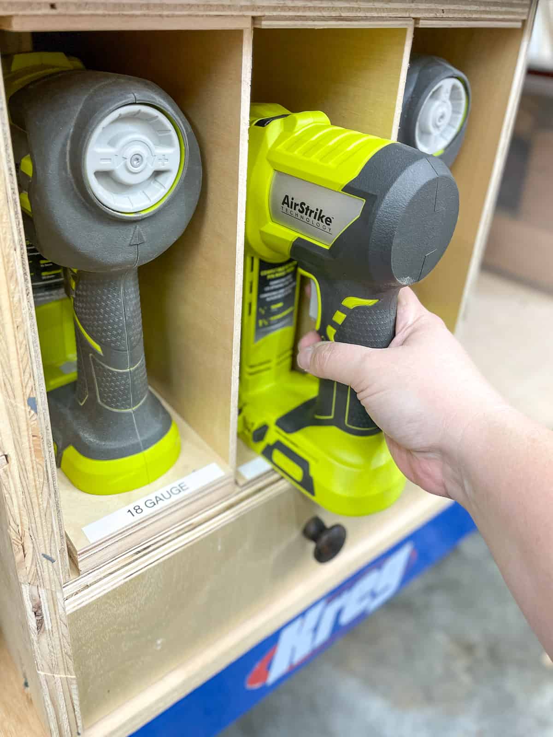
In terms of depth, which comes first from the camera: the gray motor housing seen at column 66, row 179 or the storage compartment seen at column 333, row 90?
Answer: the gray motor housing
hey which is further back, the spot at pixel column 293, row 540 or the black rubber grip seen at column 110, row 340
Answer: the spot at pixel column 293, row 540
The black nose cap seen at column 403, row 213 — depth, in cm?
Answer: 52.6 cm
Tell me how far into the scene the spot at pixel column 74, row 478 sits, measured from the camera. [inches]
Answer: 24.8 in
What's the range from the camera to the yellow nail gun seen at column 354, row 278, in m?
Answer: 0.573 m
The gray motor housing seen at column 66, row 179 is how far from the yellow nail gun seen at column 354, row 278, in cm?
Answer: 19.1 cm
